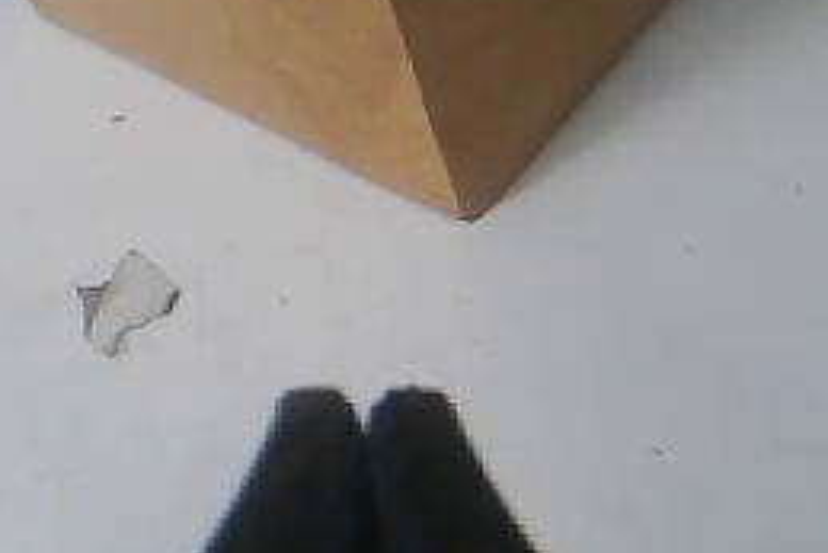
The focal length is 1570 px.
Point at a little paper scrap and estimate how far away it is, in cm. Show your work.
Position in the image: (129, 298)
Endpoints: (83, 330), (162, 270)
Size in pixels = √((162 − 83)² + (330 − 270)²) = 99 px
Real size ≈ 2.0 cm
Distance from the camera = focal length × real size / size in pixels = 1570 × 2.0 / 99 = 31.7 cm
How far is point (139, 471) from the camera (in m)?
0.291
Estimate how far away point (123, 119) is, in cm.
36.7
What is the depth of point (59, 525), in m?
0.287
